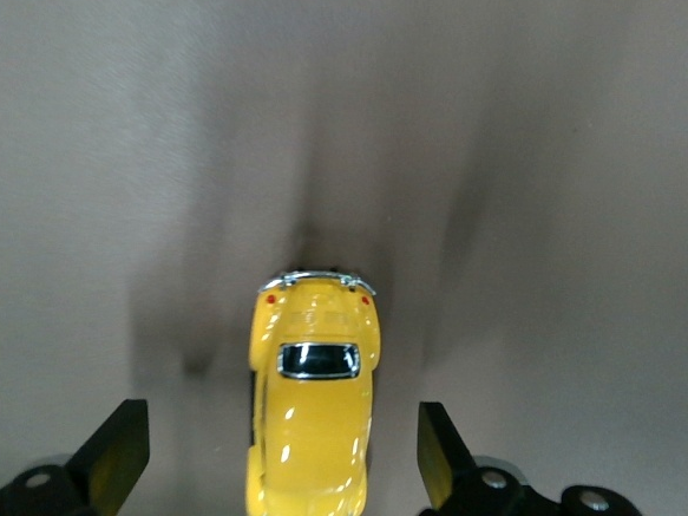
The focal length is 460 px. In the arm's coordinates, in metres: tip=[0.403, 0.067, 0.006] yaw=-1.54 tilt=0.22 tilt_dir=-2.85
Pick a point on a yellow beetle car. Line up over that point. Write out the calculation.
Yellow beetle car: at (312, 409)
Spot straight below the gripper: (285, 410)
Error right in the image: about 0.009 m
Error up in the image: about 0.023 m
Image right, in the arm's axes = (cos(yaw), sin(yaw)) = (cos(-1.54), sin(-1.54)) = (0.031, -1.000)
Image up, in the arm's axes = (-sin(yaw), cos(yaw)) = (1.000, 0.031)
Move = error right * image right + error up * image up = 0.009 * (0.031, -1.000) + 0.023 * (1.000, 0.031) = (0.023, -0.008) m
Target = tip + move = (0.403, 0.067) + (0.023, -0.008) = (0.426, 0.059) m
Length of the move = sqrt(0.023^2 + (-0.008)^2) = 0.024 m
Lined up already (within 0.02 m)? 0.024 >= 0.02, so no
